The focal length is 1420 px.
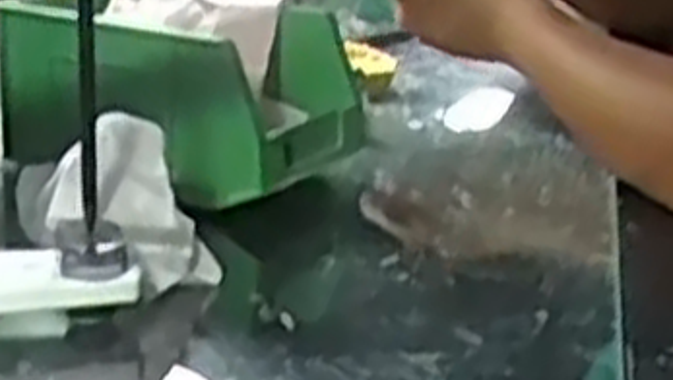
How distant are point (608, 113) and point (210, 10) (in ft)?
0.713

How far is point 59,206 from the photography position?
548 mm

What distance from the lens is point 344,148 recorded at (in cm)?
73.7

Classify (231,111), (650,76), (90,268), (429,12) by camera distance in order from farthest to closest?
(429,12)
(650,76)
(231,111)
(90,268)

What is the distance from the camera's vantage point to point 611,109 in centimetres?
73.3

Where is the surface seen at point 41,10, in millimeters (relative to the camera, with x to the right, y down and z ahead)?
(-149, -91, 710)

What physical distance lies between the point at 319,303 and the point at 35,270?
133 millimetres

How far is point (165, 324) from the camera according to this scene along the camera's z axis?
0.587 meters

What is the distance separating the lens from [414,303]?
59.3cm

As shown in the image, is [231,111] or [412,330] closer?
[412,330]

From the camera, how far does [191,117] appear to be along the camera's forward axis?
693mm

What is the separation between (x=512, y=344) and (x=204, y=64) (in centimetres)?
21.6

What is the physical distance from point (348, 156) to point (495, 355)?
0.238 metres

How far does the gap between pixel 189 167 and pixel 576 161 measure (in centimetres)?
24.4

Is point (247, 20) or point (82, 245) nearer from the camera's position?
point (82, 245)

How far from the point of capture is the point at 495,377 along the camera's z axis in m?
0.522

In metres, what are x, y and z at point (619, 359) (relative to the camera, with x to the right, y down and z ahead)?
(0.107, 0.064, 0.544)

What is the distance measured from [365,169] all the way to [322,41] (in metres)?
0.075

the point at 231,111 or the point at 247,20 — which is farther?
the point at 247,20

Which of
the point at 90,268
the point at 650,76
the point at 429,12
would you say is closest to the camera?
the point at 90,268

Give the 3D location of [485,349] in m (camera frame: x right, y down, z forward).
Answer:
(0.056, 0.061, 0.543)

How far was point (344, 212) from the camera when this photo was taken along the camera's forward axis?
29.94 inches

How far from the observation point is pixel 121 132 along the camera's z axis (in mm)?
576
